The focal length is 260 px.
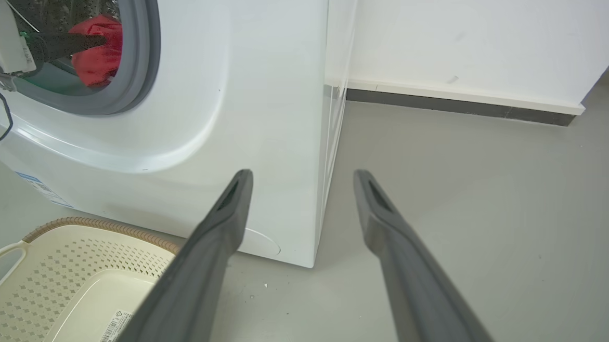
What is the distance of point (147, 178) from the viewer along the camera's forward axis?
350 mm

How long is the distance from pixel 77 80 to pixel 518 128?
1.023m

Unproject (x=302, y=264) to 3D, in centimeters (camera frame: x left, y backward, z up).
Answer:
(0.4, -46.7, -16.8)

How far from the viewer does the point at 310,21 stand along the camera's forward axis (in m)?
0.155

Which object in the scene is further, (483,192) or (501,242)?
(483,192)

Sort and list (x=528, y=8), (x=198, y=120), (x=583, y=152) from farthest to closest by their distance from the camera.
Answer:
(x=583, y=152) → (x=528, y=8) → (x=198, y=120)

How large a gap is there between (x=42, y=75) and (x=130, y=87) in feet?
0.601

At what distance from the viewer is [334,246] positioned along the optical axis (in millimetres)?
528

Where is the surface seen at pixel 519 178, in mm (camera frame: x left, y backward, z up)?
(-526, -626, -17)

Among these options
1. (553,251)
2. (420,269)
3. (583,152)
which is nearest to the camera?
(420,269)

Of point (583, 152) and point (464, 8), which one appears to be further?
point (583, 152)

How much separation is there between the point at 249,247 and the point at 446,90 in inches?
27.68

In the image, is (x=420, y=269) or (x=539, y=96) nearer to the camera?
(x=420, y=269)

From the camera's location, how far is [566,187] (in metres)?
0.601

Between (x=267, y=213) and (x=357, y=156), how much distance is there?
0.401m

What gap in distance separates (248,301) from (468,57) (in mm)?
792

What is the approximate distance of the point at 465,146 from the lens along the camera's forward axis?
0.703 metres

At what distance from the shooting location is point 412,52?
27.58 inches

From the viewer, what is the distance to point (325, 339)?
0.423m

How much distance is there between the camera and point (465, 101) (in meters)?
0.755

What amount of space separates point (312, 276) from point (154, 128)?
0.369 metres

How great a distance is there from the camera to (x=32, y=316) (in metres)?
0.384

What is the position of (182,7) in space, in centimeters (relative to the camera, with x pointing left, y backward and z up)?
(9.1, -18.3, 12.3)
